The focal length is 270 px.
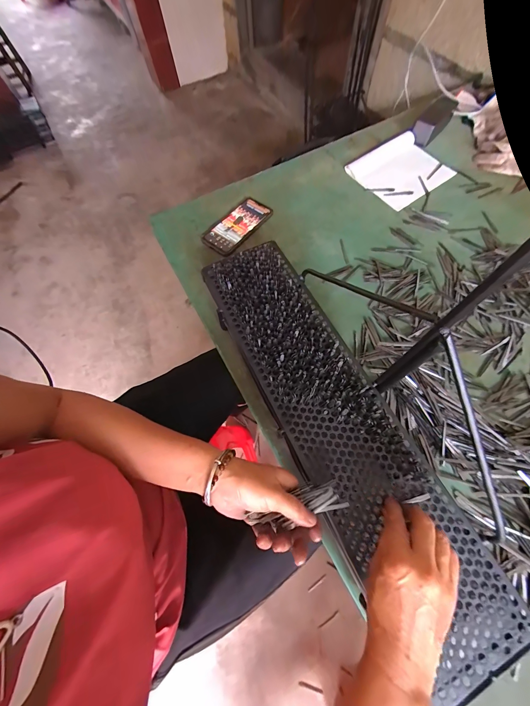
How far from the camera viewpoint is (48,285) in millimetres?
1365

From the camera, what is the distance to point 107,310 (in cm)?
120.1

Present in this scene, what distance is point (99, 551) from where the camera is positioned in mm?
215

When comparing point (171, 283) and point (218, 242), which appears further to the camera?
point (171, 283)

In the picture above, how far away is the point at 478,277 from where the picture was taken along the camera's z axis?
530mm

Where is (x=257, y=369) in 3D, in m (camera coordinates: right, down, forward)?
(-0.011, 0.024, 0.394)

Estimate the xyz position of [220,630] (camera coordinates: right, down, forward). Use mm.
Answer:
(-62, 383, 371)

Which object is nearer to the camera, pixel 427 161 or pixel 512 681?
pixel 512 681

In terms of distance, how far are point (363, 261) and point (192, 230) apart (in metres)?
0.380

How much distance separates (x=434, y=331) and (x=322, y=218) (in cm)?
45.5

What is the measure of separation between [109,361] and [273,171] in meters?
0.999

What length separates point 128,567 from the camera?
23.1 cm

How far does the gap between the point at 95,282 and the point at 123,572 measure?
1402 millimetres

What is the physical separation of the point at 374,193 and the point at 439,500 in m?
0.633

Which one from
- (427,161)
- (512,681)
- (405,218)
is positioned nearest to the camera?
(512,681)

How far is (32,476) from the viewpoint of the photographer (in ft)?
0.669

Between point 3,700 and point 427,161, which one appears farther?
point 427,161

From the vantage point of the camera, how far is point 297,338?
15.83 inches

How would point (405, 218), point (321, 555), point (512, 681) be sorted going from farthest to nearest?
point (321, 555)
point (405, 218)
point (512, 681)

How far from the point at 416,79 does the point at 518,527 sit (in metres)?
1.378

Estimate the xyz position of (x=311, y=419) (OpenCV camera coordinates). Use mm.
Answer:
(63, 90, 364)

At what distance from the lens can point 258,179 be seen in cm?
66.0

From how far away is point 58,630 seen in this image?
17.9 centimetres
